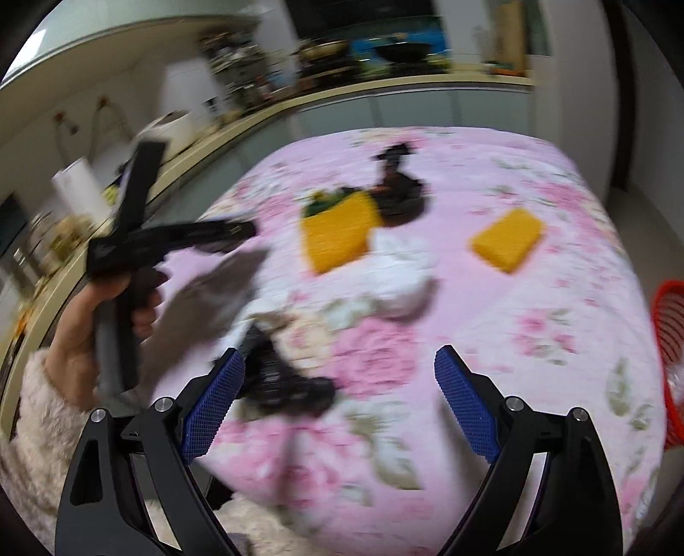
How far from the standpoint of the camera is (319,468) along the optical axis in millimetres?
127

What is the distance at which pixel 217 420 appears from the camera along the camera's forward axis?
0.081m

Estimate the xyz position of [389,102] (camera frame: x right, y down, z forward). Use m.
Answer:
(0.222, -0.795, 0.960)

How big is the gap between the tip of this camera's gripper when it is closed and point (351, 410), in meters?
0.048

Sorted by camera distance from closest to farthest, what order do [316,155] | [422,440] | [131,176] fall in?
1. [422,440]
2. [131,176]
3. [316,155]

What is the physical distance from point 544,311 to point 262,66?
191.6 cm

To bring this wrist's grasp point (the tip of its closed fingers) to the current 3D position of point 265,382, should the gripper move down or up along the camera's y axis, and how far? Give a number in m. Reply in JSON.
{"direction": "down", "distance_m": 0.022}

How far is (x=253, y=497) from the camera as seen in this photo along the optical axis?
11.8cm

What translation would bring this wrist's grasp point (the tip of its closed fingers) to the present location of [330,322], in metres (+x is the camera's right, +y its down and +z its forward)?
(-0.008, -0.004, 0.075)

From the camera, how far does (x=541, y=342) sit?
0.450ft

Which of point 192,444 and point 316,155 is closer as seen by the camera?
point 192,444

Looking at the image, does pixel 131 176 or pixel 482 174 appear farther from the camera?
pixel 482 174

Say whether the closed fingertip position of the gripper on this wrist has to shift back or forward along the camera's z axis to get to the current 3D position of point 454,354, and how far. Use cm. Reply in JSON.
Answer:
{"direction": "back", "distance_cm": 2.8}

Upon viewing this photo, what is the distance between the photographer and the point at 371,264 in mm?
205

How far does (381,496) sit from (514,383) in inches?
4.08

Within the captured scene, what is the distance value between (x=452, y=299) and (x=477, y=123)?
1.156 m

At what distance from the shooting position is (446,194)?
0.942ft

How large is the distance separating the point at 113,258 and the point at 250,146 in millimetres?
939

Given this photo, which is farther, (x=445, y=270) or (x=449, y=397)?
(x=445, y=270)

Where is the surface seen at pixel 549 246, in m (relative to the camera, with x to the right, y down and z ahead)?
(0.197, -0.032, 0.187)

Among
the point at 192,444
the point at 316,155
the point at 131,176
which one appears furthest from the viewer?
the point at 316,155

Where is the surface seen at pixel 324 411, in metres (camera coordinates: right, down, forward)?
(-0.010, 0.083, 0.153)

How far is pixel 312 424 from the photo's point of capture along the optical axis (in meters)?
0.149

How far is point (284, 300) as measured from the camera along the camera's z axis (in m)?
0.234

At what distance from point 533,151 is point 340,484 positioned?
529 mm

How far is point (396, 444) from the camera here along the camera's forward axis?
12.6cm

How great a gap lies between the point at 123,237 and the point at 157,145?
0.081 m
